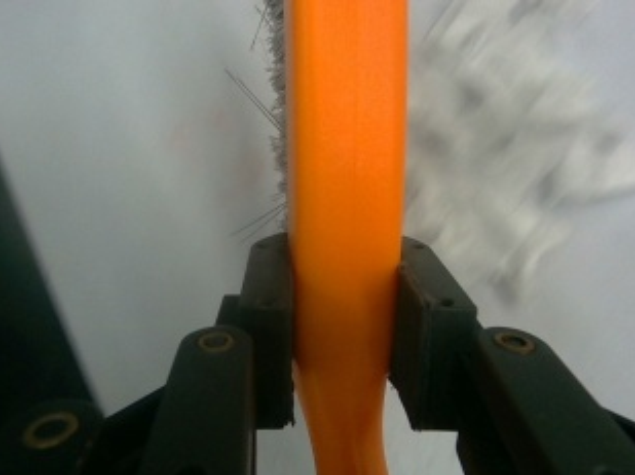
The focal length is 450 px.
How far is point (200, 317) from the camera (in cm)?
20.5
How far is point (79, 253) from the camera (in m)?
0.21
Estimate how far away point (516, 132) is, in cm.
20.9
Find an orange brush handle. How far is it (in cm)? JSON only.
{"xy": [344, 33], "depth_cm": 8.0}
